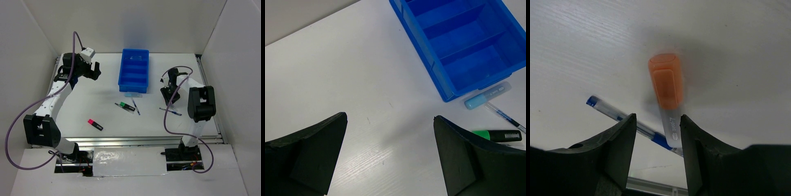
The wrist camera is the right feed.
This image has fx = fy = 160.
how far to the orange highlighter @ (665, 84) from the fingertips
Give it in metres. 0.041 m
